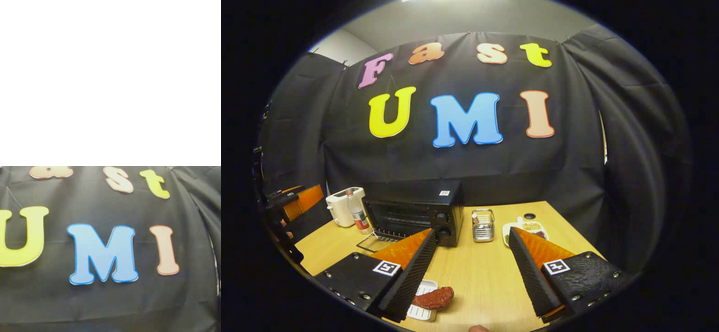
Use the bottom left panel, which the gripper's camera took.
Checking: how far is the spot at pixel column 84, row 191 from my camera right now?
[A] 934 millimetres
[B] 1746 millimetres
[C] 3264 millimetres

A

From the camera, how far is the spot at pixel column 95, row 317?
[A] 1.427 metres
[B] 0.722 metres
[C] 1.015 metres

B

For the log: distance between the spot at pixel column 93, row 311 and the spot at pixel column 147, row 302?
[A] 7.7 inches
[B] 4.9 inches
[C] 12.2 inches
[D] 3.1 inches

C

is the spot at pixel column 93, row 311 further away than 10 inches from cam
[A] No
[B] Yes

B

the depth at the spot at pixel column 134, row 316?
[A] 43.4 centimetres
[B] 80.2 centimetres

B

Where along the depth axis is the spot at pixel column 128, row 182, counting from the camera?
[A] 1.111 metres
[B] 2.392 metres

A

